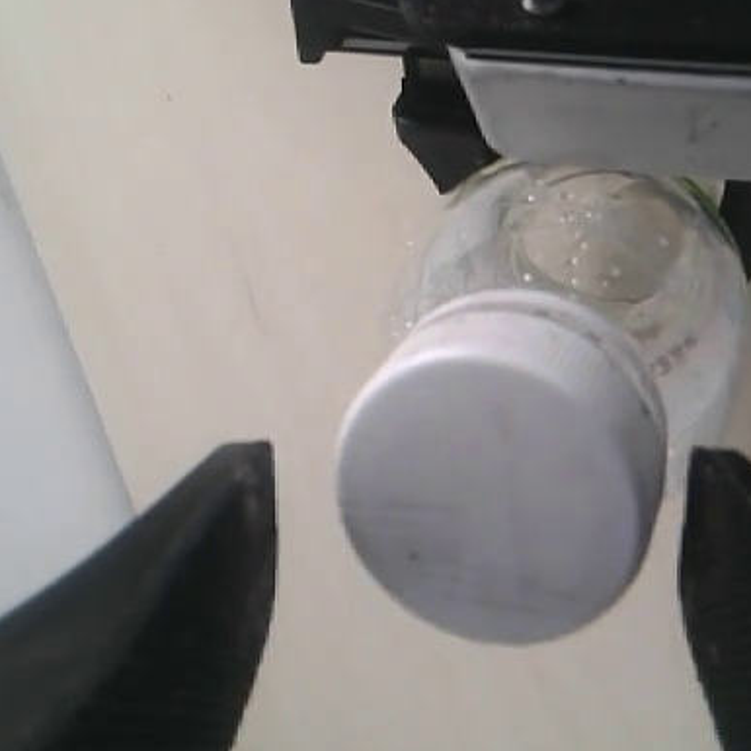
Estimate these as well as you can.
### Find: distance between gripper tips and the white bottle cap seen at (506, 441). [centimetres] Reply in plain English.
From the end effector fingertips to the white bottle cap seen at (506, 441) it is 1.3 centimetres.

